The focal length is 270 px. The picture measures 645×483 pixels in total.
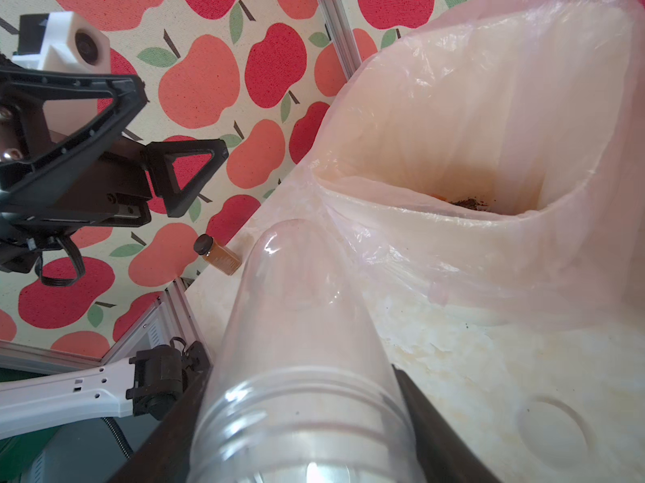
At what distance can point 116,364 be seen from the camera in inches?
15.33

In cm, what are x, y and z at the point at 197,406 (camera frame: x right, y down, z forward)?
(-3.7, 4.5, 7.8)

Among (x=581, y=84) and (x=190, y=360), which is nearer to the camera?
(x=581, y=84)

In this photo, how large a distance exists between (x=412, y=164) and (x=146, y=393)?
47.4cm

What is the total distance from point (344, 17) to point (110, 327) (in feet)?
3.04

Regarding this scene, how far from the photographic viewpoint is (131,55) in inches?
17.77

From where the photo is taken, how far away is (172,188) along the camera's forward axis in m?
0.21

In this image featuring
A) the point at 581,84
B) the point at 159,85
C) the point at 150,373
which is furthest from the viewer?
the point at 159,85

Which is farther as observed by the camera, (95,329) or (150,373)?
(95,329)

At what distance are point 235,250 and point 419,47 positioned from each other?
1.765 ft

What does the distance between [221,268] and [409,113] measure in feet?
1.56

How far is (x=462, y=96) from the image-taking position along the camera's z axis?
0.30m

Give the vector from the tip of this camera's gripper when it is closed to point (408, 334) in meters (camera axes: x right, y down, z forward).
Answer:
(0.131, 0.079, 0.315)

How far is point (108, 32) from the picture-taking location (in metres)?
0.42

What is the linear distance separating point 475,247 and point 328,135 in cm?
16.5

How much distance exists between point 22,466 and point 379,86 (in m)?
1.06

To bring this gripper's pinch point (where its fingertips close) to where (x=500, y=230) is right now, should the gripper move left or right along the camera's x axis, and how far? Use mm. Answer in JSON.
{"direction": "right", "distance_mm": 112}

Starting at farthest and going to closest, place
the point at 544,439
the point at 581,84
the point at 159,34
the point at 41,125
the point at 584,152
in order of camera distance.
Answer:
the point at 159,34
the point at 544,439
the point at 581,84
the point at 584,152
the point at 41,125

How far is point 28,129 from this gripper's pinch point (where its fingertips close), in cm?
14.8

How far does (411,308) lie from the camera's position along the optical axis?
0.43 metres

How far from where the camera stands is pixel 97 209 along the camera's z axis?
0.14 meters

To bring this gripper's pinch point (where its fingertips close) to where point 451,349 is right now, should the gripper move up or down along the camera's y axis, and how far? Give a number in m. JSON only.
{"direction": "down", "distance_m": 0.086}

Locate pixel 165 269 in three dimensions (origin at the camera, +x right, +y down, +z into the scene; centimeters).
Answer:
(-41.3, 6.8, 68.1)

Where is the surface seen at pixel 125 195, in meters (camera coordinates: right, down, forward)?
(-0.126, -0.028, 0.162)

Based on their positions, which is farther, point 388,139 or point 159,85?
point 159,85

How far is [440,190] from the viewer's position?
424 mm

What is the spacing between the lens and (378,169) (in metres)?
0.33
